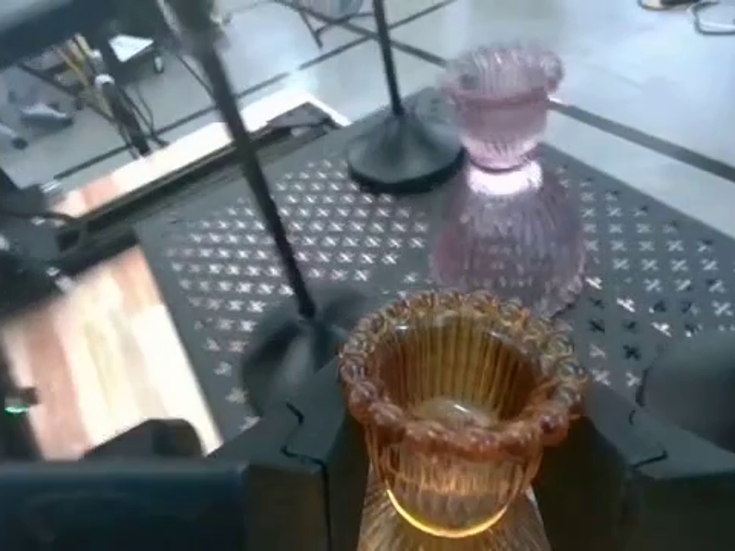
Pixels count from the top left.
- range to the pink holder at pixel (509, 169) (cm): 17.2
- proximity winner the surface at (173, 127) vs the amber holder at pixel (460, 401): amber holder at pixel (460, 401)
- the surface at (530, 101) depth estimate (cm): 14.6
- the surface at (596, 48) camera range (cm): 243.6
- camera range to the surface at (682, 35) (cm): 236.0
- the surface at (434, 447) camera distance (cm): 7.1
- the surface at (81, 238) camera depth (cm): 51.7
